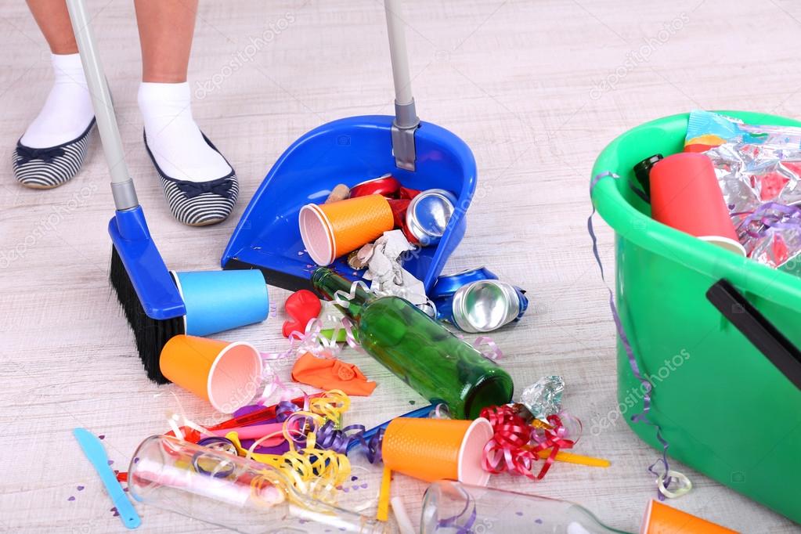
- The blue dustpan at [349, 168]: how wide in cm? Roughly is fine. Reply in plain English.
- The true width of the blue dustpan at [349, 168] is 26 centimetres.
- The green glass bottle at [420, 349]: how wide in cm? Roughly is fine. Reply in plain English.
- The true width of the green glass bottle at [420, 349] is 5 centimetres.
- Hey, which is nearer the camera, the blue dustpan at [349, 168] or the green glass bottle at [420, 349]? Reply in plain English.
- Of the blue dustpan at [349, 168] and the green glass bottle at [420, 349], the one in front from the camera's view is the green glass bottle.
- between the white ankle sock at [177, 134] and the orange paper cup at [438, 449] which is further from camera
Reply in plain English.
- Of the white ankle sock at [177, 134] and the orange paper cup at [438, 449], the camera is farther from the white ankle sock.
